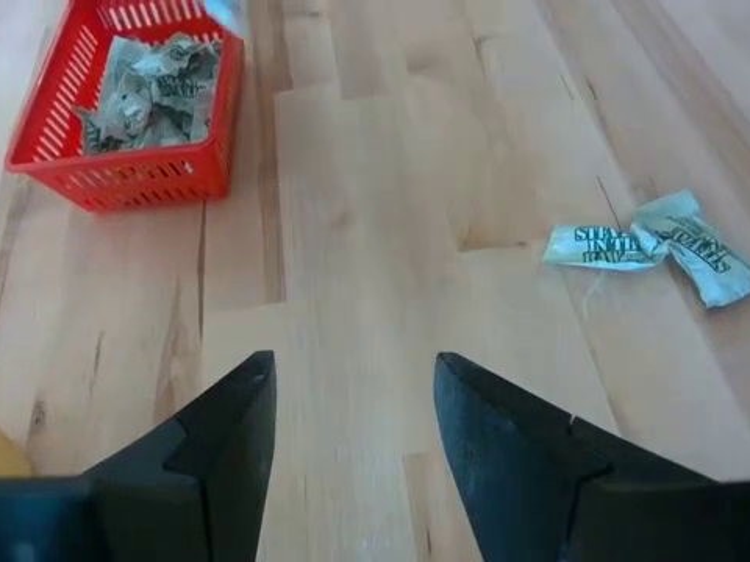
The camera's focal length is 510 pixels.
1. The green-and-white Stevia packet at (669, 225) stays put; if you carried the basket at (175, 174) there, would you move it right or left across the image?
Right.
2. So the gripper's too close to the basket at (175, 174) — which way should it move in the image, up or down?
Down.
